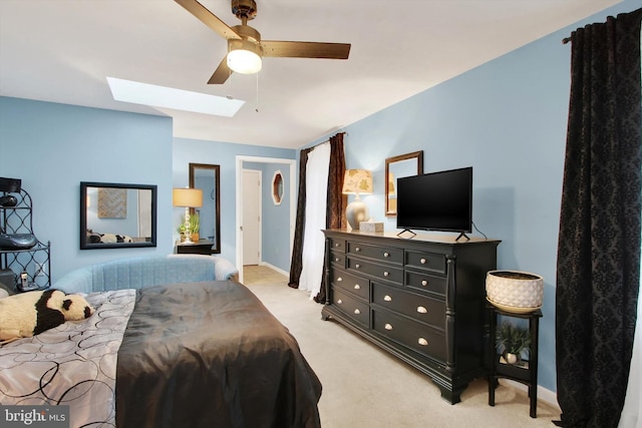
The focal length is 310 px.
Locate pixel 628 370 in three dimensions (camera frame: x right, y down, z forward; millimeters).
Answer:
(1678, 854, 1675)

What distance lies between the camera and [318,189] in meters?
4.80

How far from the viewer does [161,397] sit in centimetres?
128

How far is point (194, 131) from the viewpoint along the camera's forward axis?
4.59 meters

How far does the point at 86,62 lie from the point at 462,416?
3740 mm

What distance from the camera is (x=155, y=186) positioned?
3.77m

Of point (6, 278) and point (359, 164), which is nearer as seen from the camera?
point (6, 278)

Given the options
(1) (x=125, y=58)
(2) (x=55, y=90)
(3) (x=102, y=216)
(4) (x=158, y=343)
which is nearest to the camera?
(4) (x=158, y=343)

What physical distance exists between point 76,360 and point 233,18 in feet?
6.44

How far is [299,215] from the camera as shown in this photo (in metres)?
5.32

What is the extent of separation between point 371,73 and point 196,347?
2.41m

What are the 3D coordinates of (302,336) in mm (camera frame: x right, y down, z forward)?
(-195, 1284, 3219)

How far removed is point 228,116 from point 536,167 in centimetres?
328

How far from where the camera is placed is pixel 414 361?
2416 mm

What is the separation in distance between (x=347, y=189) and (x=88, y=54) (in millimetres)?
2617

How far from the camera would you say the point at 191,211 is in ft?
16.0

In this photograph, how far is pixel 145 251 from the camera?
12.4ft

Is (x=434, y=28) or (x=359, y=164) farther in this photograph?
(x=359, y=164)

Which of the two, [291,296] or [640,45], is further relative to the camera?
[291,296]

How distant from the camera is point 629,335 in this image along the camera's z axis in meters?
1.68

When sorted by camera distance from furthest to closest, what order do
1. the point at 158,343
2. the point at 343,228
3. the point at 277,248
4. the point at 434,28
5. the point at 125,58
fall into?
the point at 277,248
the point at 343,228
the point at 125,58
the point at 434,28
the point at 158,343

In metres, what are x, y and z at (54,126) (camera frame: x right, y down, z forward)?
(-2.85, -0.94, 3.29)

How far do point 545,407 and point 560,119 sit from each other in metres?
1.92
